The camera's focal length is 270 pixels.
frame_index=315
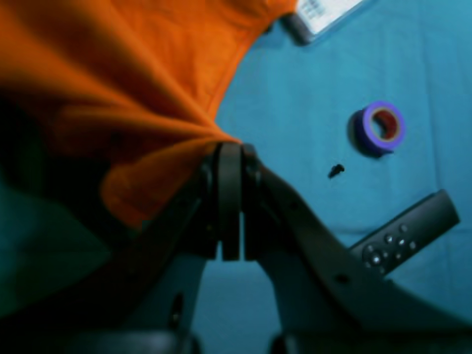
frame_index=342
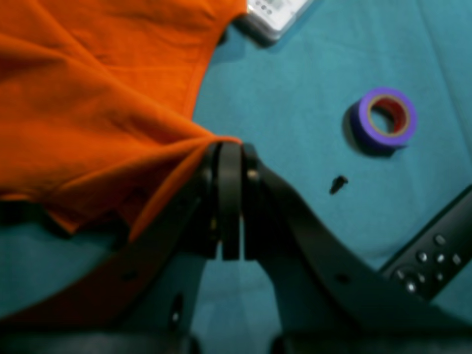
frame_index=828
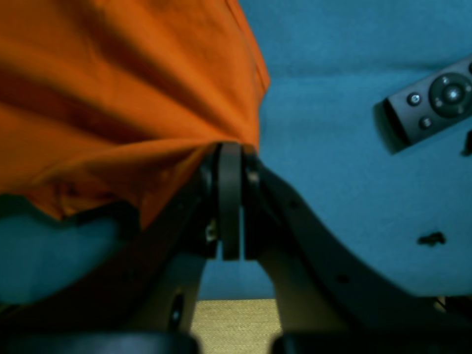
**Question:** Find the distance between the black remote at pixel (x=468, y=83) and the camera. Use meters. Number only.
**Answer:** 0.183

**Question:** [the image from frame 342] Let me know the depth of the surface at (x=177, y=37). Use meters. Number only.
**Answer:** 0.217

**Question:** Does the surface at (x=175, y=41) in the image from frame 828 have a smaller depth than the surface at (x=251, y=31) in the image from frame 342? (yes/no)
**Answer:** yes

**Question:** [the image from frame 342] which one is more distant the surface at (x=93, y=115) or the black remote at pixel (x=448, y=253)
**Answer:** black remote at pixel (x=448, y=253)

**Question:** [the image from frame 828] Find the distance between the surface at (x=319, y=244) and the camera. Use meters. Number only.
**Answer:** 0.067

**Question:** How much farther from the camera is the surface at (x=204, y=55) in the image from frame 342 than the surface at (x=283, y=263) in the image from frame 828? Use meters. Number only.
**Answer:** 0.143

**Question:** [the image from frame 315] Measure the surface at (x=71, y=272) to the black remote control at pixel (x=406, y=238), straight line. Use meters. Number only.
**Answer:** 0.302

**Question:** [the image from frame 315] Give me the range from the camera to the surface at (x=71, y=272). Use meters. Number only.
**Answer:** 0.203

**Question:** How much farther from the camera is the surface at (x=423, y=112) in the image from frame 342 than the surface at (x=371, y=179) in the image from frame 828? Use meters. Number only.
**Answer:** 0.047

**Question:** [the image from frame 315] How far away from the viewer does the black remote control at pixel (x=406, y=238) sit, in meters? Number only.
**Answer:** 0.269

